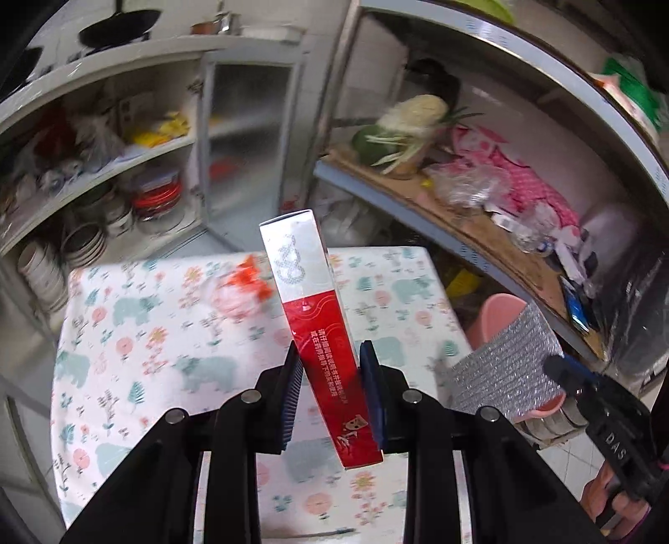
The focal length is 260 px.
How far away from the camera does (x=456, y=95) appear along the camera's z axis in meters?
0.43

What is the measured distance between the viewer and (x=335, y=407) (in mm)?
117

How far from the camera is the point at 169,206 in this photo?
0.78 metres

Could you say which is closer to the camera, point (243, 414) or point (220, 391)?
point (243, 414)

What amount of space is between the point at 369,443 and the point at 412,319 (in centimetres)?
21.0

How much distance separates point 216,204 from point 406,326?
813 mm

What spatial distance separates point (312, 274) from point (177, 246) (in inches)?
38.25

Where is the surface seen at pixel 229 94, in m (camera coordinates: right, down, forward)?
(-0.283, -0.517, 0.519)

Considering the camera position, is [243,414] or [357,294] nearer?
[243,414]

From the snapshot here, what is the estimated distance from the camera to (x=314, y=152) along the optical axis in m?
0.49

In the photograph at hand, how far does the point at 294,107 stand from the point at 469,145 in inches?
18.52

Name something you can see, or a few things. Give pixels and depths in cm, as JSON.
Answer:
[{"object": "red box", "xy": [318, 327], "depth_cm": 10.9}, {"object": "table", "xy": [126, 335], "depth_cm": 20.3}]

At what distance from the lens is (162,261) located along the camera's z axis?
260 mm

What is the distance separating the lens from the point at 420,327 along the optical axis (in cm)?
30.4

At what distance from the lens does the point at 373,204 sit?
495mm

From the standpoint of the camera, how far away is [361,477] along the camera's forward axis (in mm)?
179

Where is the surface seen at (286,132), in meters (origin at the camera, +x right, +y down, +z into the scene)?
(-0.105, -0.338, 0.500)

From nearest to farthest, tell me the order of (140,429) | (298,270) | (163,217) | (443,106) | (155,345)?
(298,270)
(140,429)
(155,345)
(443,106)
(163,217)
